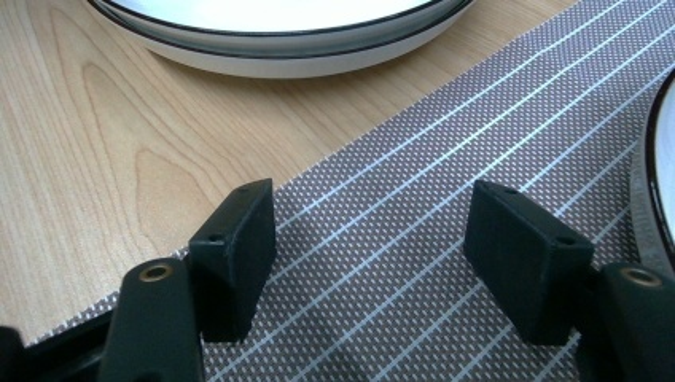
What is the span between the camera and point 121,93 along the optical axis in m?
0.14

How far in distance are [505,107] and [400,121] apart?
1.67 inches

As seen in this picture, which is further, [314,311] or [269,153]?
[269,153]

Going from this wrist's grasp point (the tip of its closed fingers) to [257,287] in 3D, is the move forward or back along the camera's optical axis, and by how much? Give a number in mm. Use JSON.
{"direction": "back", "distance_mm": 34}

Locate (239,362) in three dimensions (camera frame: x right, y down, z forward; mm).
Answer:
(-26, 45, 91)

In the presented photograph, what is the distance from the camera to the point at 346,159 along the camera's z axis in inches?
4.84

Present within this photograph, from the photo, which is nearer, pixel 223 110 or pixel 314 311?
pixel 314 311

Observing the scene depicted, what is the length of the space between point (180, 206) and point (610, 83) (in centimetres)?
17.4

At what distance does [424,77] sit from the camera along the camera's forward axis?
0.470 ft

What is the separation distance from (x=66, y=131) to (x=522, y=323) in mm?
161

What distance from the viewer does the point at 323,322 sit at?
0.10m

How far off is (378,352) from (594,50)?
6.23 inches

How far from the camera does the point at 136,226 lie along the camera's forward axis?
0.363 ft

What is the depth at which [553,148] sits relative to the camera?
4.92 inches

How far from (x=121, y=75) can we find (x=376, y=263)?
0.13 meters

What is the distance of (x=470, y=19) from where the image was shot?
0.532ft

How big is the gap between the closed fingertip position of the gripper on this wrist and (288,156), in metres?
0.03

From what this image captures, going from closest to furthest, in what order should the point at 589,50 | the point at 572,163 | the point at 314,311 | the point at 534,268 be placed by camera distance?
the point at 534,268
the point at 314,311
the point at 572,163
the point at 589,50

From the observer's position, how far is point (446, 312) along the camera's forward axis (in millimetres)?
97

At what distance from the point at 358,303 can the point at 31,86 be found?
0.16 meters

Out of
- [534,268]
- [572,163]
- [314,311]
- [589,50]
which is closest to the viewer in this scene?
[534,268]

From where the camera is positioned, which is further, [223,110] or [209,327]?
[223,110]

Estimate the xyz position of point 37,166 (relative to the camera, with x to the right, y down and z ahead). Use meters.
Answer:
(-0.107, -0.009, 0.123)

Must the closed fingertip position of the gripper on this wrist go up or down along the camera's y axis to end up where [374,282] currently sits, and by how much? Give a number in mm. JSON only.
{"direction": "down", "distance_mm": 20}

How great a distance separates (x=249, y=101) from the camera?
0.14 metres

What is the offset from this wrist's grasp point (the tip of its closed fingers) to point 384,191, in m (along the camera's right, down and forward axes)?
(0.007, -0.006, 0.004)

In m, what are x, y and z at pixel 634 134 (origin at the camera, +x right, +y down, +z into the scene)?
(0.111, -0.021, 0.128)
